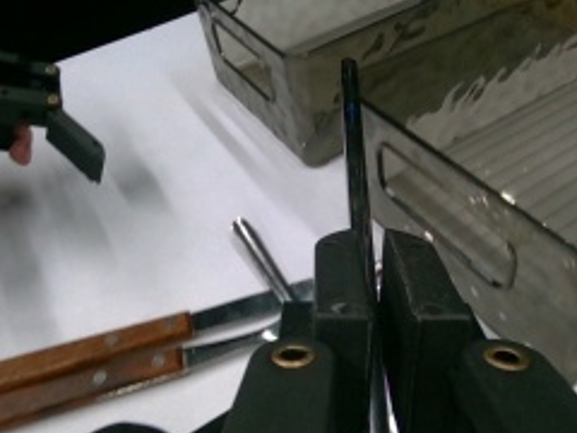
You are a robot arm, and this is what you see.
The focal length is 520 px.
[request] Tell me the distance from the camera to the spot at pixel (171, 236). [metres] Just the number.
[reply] 0.307
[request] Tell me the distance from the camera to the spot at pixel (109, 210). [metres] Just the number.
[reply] 0.334
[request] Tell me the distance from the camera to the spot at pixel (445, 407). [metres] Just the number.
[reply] 0.074
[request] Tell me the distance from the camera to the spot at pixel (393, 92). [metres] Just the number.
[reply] 0.272
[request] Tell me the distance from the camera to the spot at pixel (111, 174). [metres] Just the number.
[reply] 0.361
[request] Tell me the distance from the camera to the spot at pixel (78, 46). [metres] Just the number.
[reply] 0.575
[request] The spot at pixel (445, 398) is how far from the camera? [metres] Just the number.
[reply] 0.073
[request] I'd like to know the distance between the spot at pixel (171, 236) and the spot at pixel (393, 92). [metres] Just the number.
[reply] 0.148
